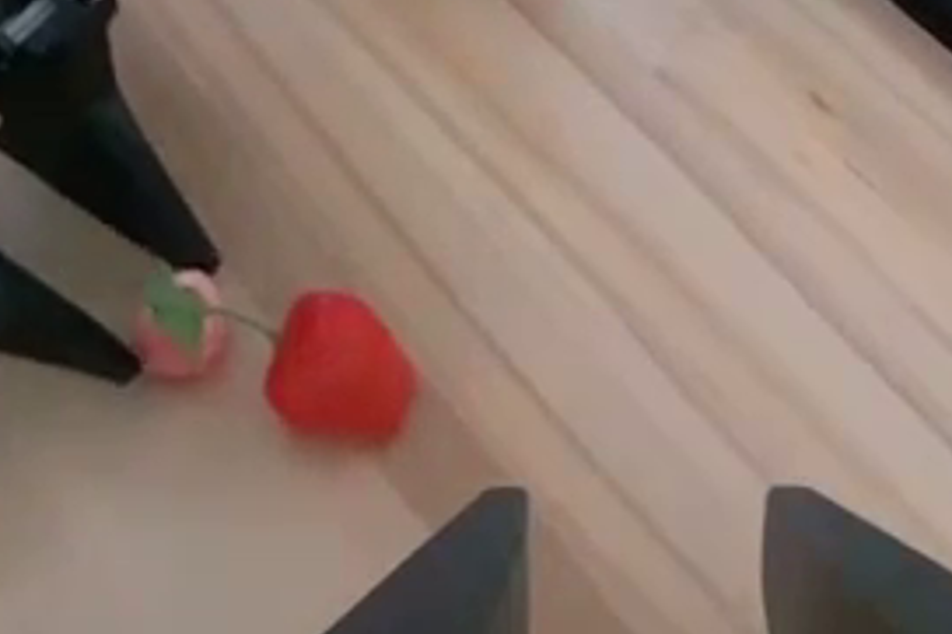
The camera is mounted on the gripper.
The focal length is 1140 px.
the small red fruit near (341,376) width	4 cm.
